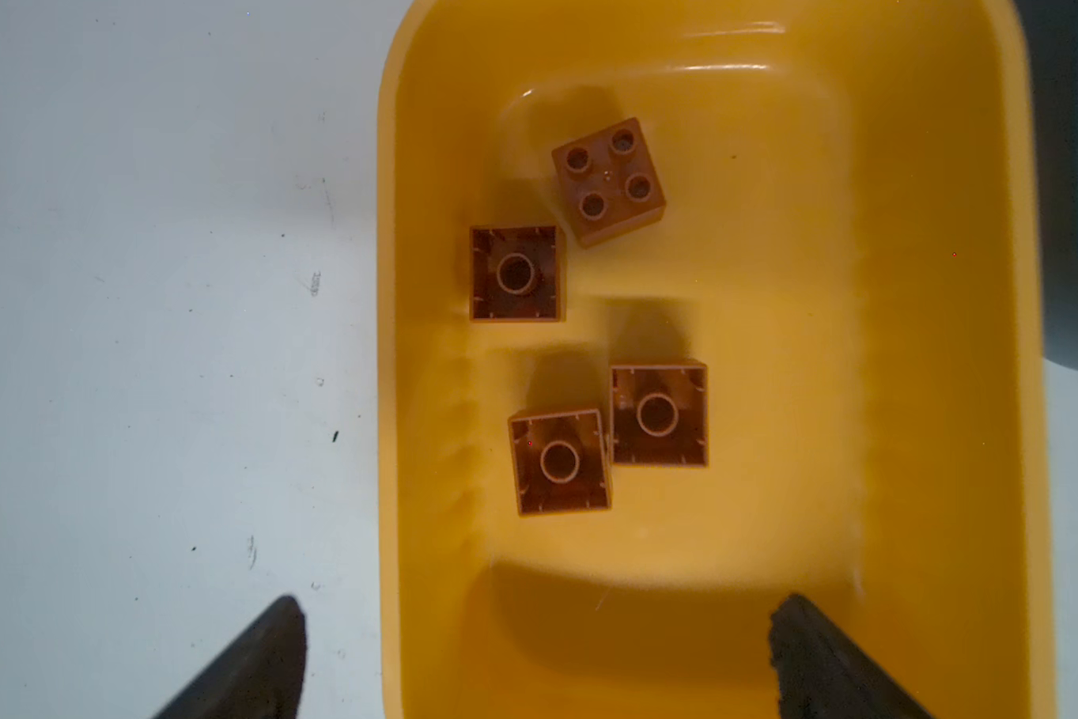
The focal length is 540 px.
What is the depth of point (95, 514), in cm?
23.1
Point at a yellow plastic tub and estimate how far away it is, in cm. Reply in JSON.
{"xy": [794, 24], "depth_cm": 17.4}
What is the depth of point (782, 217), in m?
0.192
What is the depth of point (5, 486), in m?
0.238
